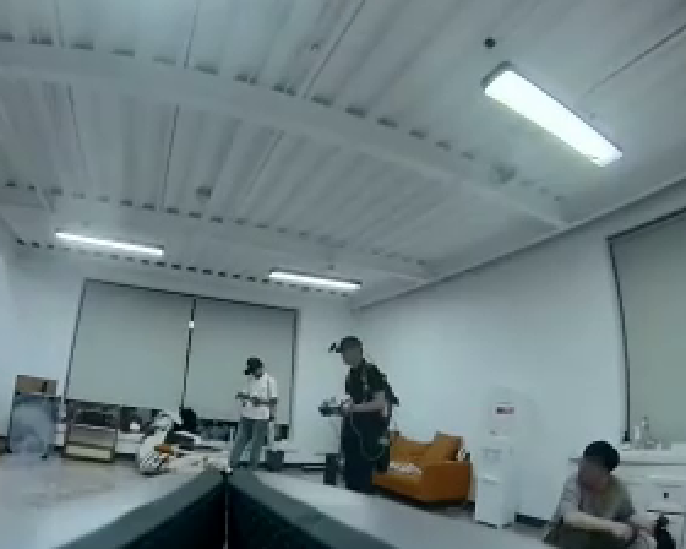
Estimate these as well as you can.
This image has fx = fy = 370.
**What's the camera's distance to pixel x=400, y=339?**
About 522.2 cm from the camera.

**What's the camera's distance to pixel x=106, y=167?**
About 261.4 cm from the camera.

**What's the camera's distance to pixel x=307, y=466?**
About 510.5 cm from the camera.

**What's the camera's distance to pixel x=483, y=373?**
About 399.2 cm from the camera.

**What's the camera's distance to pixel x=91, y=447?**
About 371.7 cm from the camera.

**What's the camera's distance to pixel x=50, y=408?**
About 344.5 cm from the camera.

